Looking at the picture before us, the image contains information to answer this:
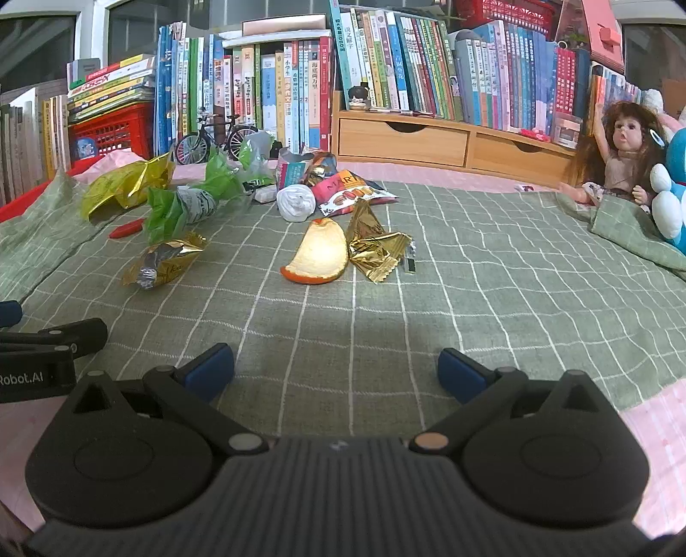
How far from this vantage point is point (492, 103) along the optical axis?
477mm

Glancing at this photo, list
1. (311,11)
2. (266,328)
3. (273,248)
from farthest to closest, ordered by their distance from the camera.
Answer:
(311,11) → (273,248) → (266,328)

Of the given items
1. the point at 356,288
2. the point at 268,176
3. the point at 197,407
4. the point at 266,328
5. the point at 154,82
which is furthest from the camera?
the point at 154,82

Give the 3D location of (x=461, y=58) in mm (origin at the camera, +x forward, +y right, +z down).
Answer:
(466, 228, -399)

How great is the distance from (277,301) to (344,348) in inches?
2.14

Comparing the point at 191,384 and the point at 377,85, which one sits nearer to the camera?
the point at 191,384

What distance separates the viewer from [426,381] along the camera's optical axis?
0.14 m

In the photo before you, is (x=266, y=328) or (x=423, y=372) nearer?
(x=423, y=372)

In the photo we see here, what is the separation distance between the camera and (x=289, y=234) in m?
0.27

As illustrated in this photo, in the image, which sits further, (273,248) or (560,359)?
(273,248)

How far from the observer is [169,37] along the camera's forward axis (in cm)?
40.7

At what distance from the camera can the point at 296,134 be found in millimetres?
558

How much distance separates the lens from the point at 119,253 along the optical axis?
0.762 feet

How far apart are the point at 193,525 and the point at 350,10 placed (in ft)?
2.21

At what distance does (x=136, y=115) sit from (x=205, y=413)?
2.059 feet

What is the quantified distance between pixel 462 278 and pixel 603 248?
234 millimetres

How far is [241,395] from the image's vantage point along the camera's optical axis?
13.1cm

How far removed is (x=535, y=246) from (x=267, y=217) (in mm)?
261

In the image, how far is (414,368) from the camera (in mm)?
148

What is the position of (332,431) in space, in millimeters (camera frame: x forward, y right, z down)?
(119, -3, 65)

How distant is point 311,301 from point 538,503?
0.17 m

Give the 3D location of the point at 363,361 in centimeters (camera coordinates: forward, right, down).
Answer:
(15.2, 1.2, 4.4)

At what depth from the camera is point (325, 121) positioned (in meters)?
0.52
